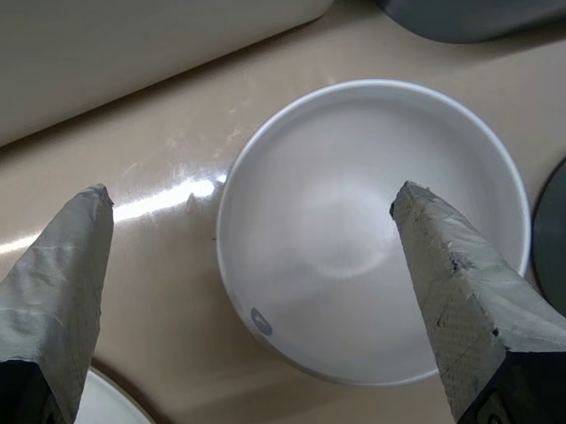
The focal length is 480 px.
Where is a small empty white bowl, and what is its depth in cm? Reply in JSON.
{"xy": [366, 229], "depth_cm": 24.0}
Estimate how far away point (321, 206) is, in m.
0.240
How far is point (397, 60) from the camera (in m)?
0.236
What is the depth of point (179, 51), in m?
0.196
